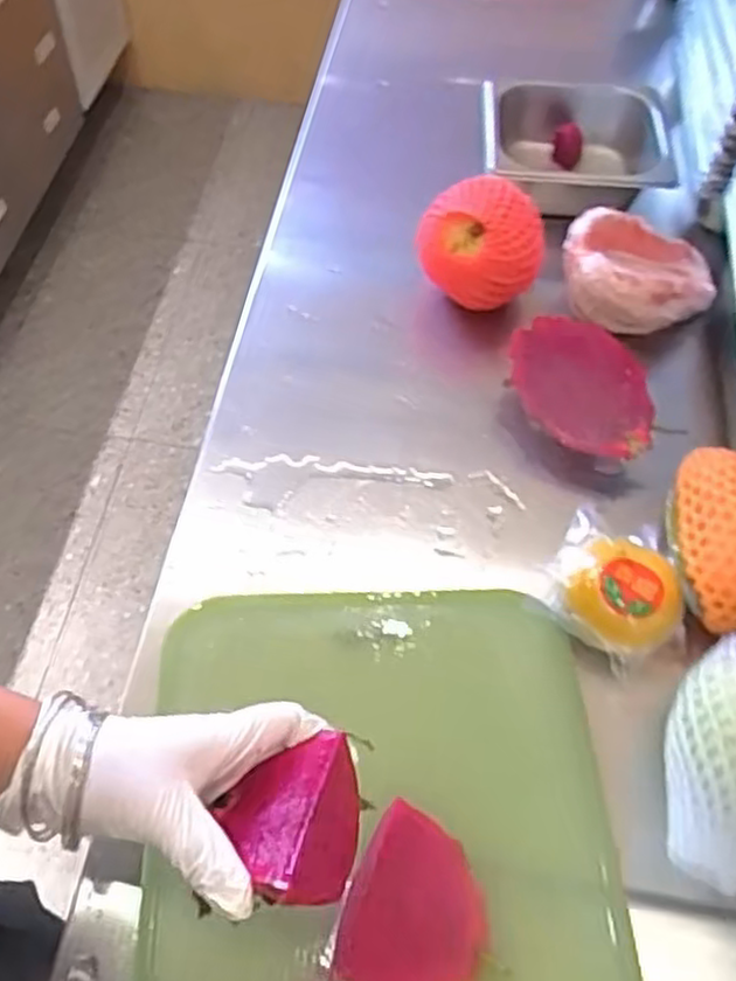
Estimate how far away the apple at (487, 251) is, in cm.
70.8
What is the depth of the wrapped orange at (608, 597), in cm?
54.8
